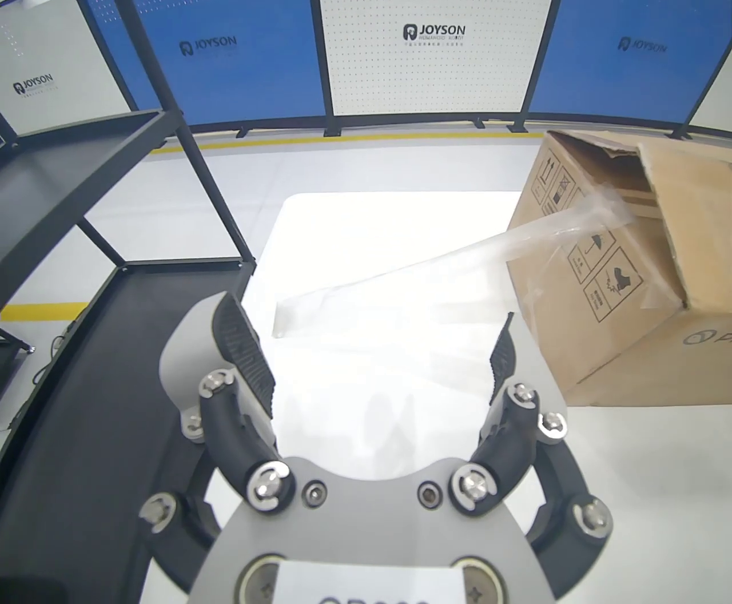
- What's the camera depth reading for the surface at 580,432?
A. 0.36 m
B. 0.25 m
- B
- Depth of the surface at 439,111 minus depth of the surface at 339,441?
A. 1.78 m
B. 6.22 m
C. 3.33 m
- A
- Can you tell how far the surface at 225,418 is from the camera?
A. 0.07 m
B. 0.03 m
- A
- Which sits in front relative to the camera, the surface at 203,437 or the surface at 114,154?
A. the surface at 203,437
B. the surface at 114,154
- A
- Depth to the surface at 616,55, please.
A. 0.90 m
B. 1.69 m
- B
